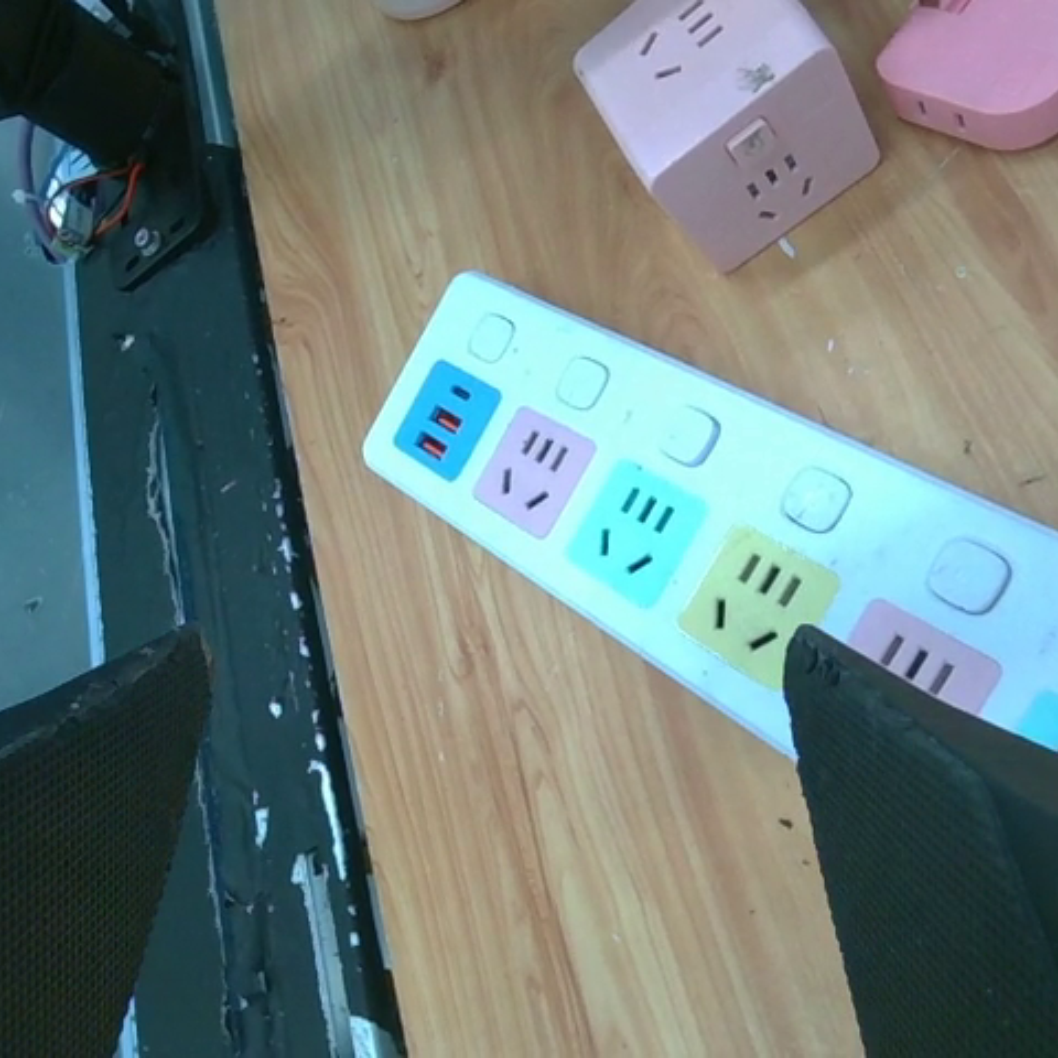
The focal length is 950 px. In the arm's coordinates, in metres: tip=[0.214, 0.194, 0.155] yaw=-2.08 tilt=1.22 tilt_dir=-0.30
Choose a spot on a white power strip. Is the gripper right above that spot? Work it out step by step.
White power strip: pixel (598, 461)
Where the gripper would land: (730, 713)
Gap right in the picture: about -0.036 m
Gap up in the picture: about 0.076 m
Picture right, in the arm's axes = (cos(yaw), sin(yaw)) = (cos(-2.08), sin(-2.08)) = (-0.487, -0.873)
Picture up, in the arm's axes = (-sin(yaw), cos(yaw)) = (0.873, -0.487)
Move = gap right * picture right + gap up * picture up = -0.036 * (-0.487, -0.873) + 0.076 * (0.873, -0.487) = (0.084, -0.006) m
Goal = tip + move = (0.214, 0.194) + (0.084, -0.006) = (0.298, 0.188) m
Distance to move = sqrt(0.084^2 + (-0.006)^2) = 0.084 m
Lined up (within 0.02 m)? 0.084 >= 0.02, so no
